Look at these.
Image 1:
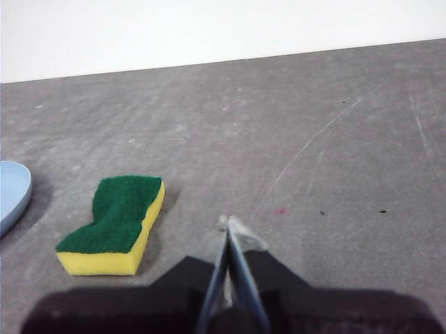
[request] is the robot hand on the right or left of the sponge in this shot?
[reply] right
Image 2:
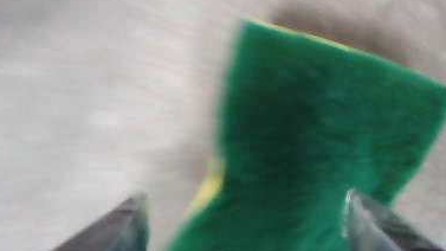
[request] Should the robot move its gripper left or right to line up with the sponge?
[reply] right
